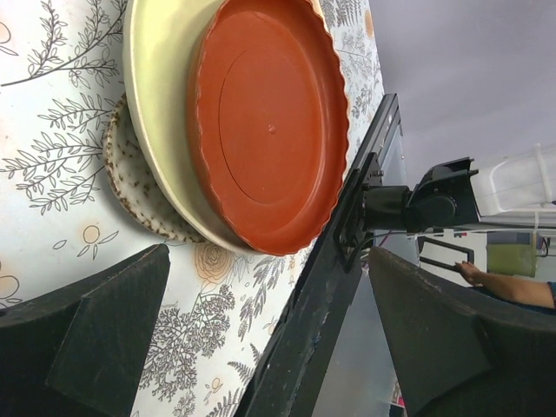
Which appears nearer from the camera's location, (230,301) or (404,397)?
(404,397)

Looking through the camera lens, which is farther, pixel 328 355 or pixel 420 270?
pixel 328 355

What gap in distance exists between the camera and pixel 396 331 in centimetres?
11.5

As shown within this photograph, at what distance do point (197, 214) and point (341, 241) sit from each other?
26.6 centimetres

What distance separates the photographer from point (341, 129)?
0.967ft

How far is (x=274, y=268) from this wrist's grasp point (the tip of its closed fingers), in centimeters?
15.3

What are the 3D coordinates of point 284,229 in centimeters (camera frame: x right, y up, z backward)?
(1.0, -1.3, -25.4)

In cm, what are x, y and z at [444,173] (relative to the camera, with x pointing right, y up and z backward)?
(20.9, 4.6, -40.8)

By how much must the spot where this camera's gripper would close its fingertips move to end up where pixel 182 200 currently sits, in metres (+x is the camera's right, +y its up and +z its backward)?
(-0.045, 0.024, -0.029)

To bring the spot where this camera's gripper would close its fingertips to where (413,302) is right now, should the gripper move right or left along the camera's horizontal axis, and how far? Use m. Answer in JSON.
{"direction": "right", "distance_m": 0.044}

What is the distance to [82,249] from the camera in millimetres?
156

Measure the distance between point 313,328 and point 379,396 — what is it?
0.354 metres

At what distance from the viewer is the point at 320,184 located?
0.289m

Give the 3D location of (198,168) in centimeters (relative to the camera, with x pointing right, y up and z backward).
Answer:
(-3.7, 2.2, -17.2)

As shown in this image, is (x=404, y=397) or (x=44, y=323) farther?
(x=404, y=397)

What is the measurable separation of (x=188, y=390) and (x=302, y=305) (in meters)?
0.160

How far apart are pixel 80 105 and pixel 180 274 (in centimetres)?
10.6

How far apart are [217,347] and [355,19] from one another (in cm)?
45.5

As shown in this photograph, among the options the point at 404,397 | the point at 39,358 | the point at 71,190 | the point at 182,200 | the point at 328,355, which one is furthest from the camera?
the point at 328,355

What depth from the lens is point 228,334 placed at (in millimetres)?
246

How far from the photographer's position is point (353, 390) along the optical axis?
1.590 feet

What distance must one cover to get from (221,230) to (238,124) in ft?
0.216

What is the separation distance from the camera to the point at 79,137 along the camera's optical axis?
15.4cm

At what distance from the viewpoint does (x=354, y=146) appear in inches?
18.46

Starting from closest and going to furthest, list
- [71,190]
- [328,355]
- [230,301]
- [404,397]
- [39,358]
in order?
[39,358] → [404,397] → [71,190] → [230,301] → [328,355]

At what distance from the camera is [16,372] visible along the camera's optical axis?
2.48 inches

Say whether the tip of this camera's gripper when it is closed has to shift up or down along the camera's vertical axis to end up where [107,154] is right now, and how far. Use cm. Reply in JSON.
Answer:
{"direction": "up", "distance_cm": 4.4}
